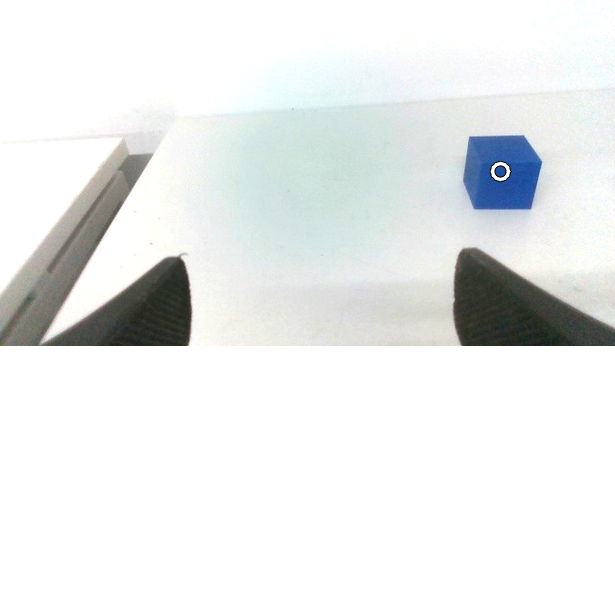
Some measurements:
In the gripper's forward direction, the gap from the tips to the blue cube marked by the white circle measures 10.1 inches.
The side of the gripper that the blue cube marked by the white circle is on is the right.
